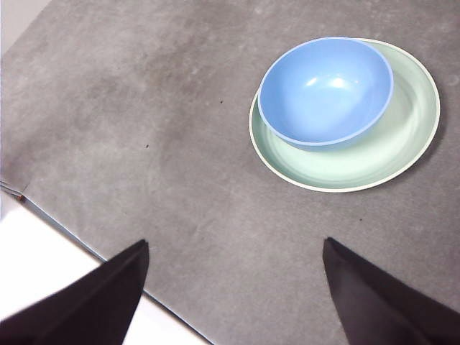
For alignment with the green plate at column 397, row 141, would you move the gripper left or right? Right
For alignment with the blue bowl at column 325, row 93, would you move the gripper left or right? Right
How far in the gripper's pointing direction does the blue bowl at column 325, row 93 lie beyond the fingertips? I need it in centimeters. ~30.5 cm
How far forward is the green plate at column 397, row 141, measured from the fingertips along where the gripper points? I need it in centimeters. ~22.8 cm
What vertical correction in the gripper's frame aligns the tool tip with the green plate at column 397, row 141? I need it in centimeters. 2.3 cm down
